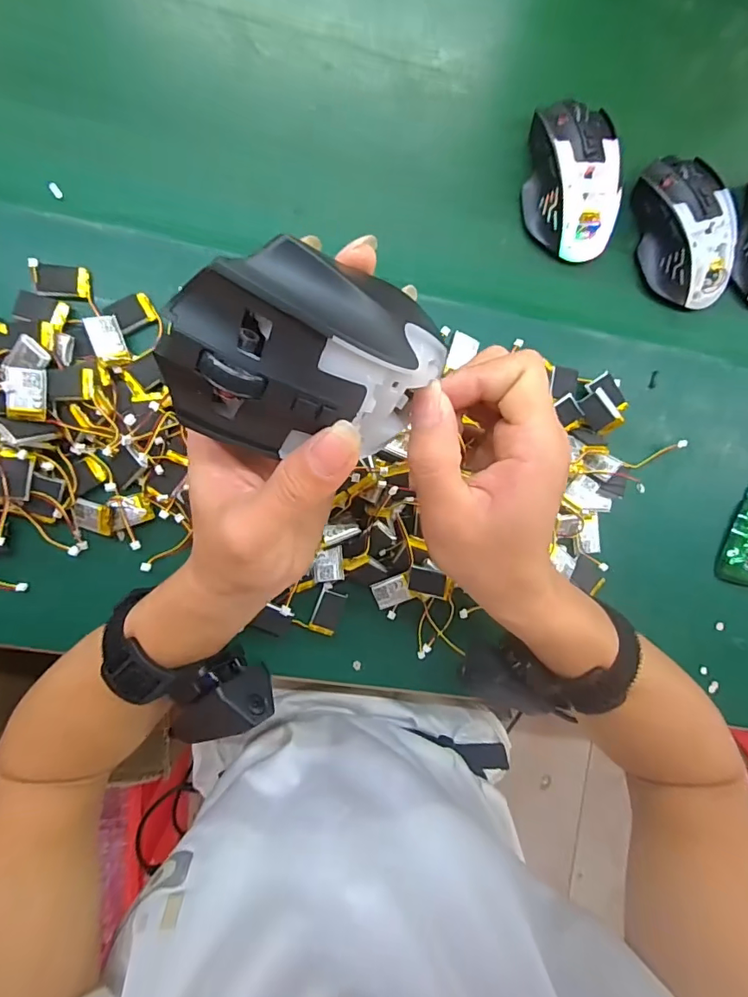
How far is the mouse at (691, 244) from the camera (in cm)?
38.1
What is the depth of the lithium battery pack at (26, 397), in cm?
30.5
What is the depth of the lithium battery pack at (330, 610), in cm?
35.5
